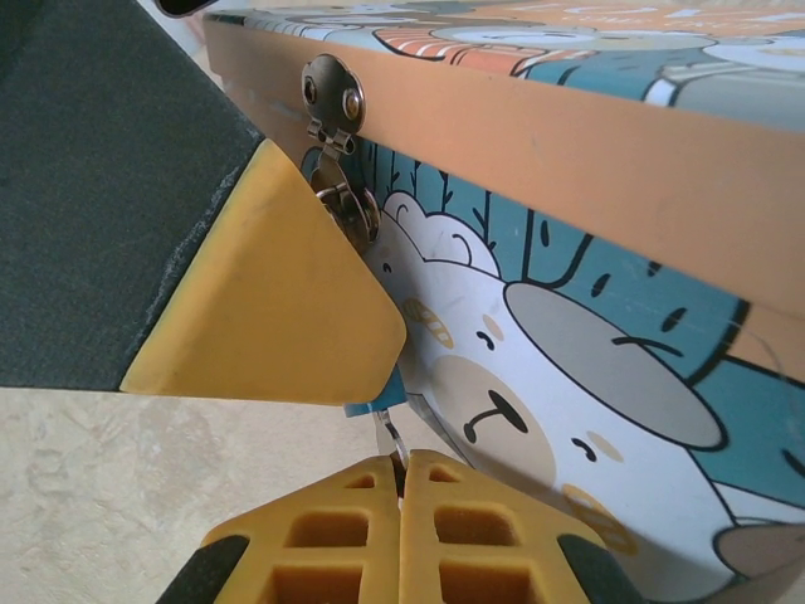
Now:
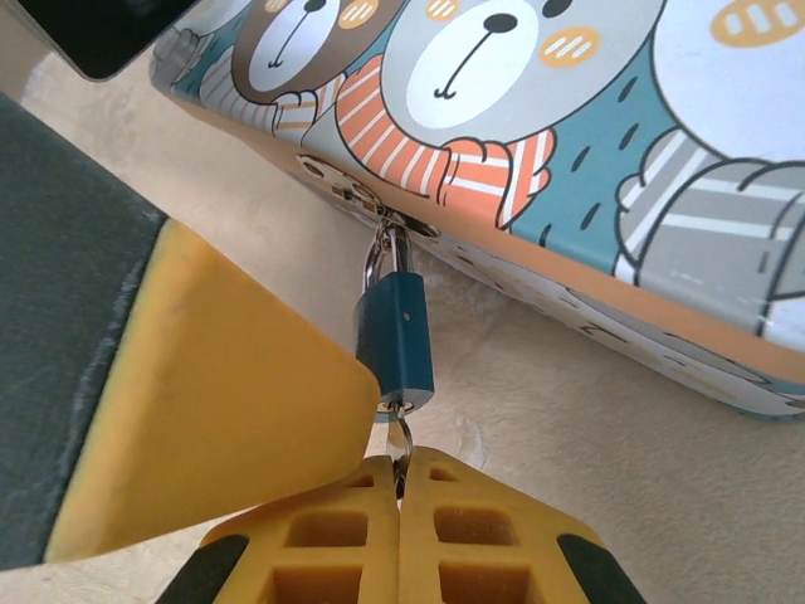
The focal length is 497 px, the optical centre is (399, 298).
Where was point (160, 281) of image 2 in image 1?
moved
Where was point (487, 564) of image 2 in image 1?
on the gripper
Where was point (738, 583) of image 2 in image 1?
out of view
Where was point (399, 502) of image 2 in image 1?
on the gripper
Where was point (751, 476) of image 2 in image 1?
out of view
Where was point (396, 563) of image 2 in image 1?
on the gripper
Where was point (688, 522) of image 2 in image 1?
out of view
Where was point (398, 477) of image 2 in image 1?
on the gripper
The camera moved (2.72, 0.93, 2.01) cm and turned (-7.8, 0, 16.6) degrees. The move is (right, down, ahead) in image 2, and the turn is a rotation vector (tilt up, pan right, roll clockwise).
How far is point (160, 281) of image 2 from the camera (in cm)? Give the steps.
Match in image 1: it moved, so can't triangulate
Depth by eye ≈ 5.1 cm
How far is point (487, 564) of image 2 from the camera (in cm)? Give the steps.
Match in image 1: it moves with the camera, so can't triangulate
Depth by eye ≈ 5.9 cm
